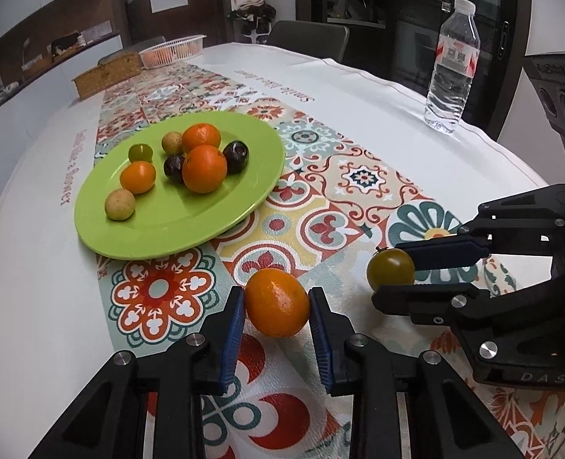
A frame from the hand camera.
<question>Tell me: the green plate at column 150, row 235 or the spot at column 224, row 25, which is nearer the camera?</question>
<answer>the green plate at column 150, row 235</answer>
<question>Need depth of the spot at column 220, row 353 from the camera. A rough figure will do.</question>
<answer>approx. 75 mm</answer>
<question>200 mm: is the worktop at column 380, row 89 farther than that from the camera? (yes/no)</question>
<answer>yes</answer>
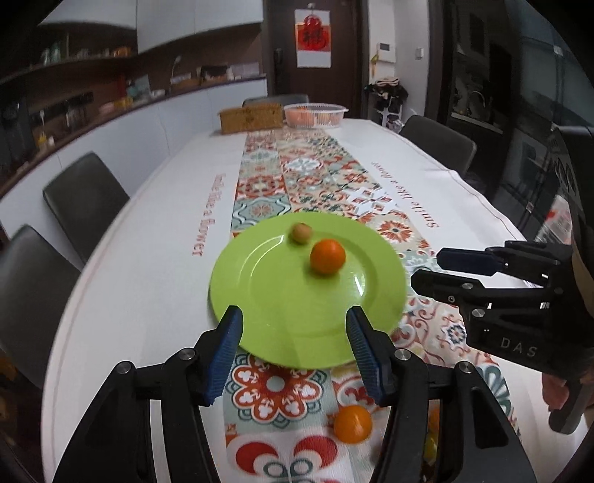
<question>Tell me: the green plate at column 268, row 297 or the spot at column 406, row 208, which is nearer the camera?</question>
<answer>the green plate at column 268, row 297</answer>
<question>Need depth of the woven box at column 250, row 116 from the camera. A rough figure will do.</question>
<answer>approx. 771 mm</answer>
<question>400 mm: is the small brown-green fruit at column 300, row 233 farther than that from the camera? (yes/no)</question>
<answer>no</answer>
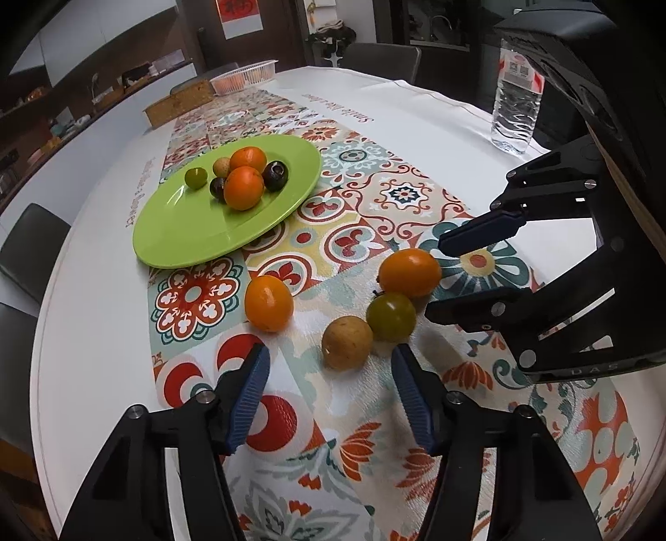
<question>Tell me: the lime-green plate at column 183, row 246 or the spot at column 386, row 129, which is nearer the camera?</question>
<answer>the lime-green plate at column 183, row 246</answer>
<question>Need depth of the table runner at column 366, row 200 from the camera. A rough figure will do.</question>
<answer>approx. 216 mm</answer>
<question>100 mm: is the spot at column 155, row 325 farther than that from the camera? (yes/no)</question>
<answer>yes</answer>
